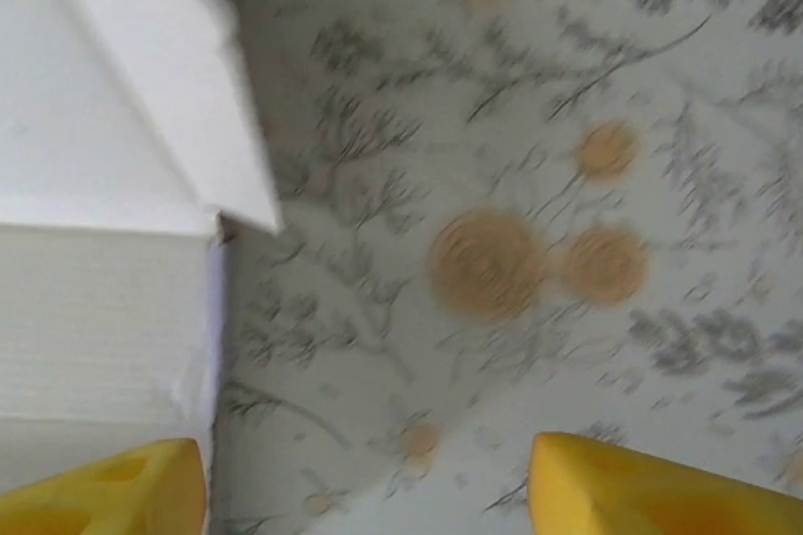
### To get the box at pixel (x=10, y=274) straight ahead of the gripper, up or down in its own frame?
Down

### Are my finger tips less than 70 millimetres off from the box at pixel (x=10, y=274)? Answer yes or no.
No

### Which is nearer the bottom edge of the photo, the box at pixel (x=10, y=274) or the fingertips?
The fingertips

